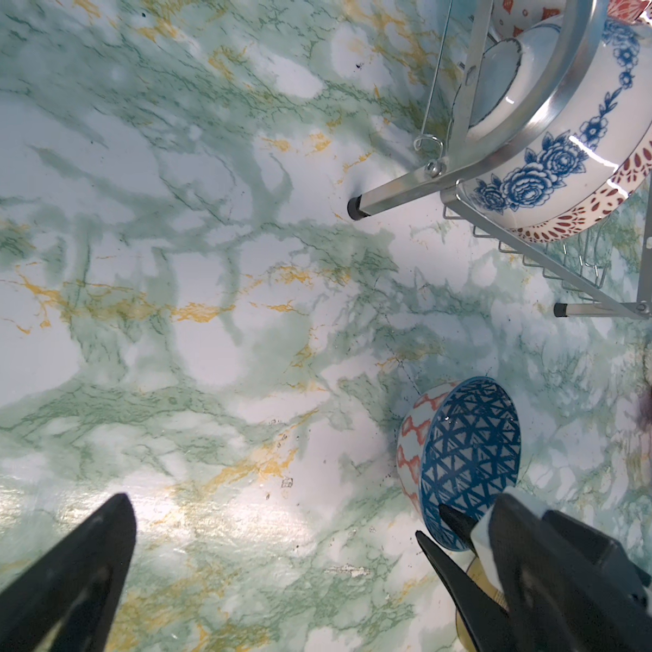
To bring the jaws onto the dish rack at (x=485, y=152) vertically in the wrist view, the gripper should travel seven centimetres up.
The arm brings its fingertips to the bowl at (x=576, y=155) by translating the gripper fourteen centimetres right, seven centimetres up and fourteen centimetres forward.
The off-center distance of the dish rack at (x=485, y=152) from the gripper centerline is nine centimetres right.
